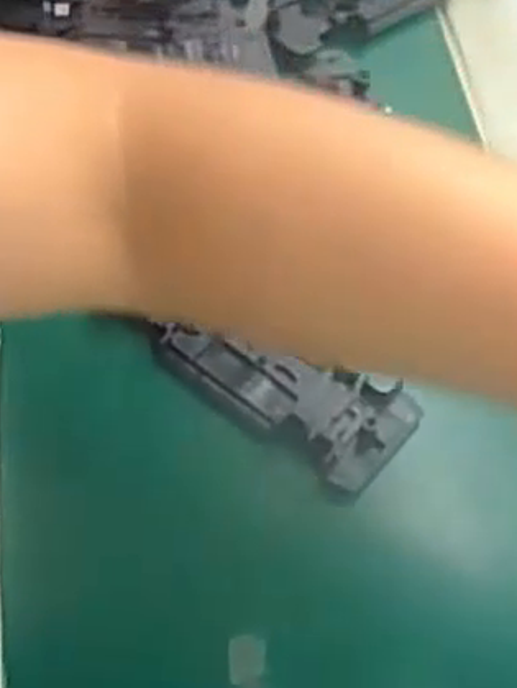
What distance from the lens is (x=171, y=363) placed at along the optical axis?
16.81 inches

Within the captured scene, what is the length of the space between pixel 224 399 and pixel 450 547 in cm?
10.0

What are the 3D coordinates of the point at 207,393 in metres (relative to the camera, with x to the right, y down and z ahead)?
(-0.019, 0.019, 0.425)

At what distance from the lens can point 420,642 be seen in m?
0.41

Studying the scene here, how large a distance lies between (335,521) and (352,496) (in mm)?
11

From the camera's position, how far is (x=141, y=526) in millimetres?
426

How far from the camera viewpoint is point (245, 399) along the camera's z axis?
1.385ft

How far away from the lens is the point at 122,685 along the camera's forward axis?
41.6 centimetres

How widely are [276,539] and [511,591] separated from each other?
0.09 metres

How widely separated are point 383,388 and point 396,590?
74mm

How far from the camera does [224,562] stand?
1.393 ft

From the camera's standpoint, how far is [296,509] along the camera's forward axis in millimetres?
423

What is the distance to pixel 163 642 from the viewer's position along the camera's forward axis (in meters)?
0.42

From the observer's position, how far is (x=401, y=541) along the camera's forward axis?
419 mm

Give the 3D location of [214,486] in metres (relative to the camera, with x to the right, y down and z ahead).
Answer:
(-0.017, 0.054, 0.426)

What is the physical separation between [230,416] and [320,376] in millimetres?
37

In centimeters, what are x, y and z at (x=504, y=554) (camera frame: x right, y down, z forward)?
(8.9, 7.7, 41.5)
